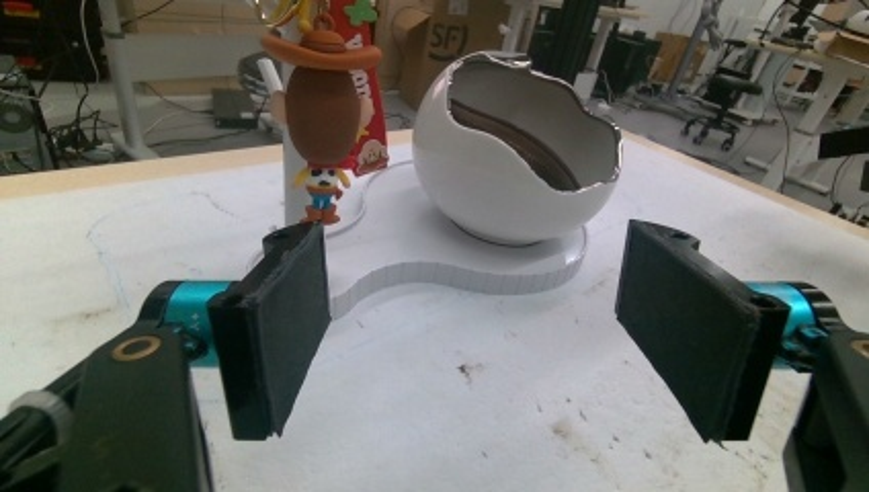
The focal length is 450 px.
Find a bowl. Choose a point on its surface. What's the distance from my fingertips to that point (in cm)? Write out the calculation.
Where the fingertips would meet: pixel (472, 275), depth ≈ 11.4 cm
Bowl: pixel (517, 167), depth ≈ 23.4 cm
Forward = object depth - fingertip depth = 23.4 - 11.4 = 12.0 cm
Right of the fingertips ≈ 3.4 cm
Down from the fingertips ≈ -4.9 cm
Straight-line distance = √(forward² + right² + down²) = √(12.0² + 3.4² + (-4.9)²) = 13.4 cm
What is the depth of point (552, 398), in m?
0.21
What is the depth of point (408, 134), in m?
0.51
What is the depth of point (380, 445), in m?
0.17
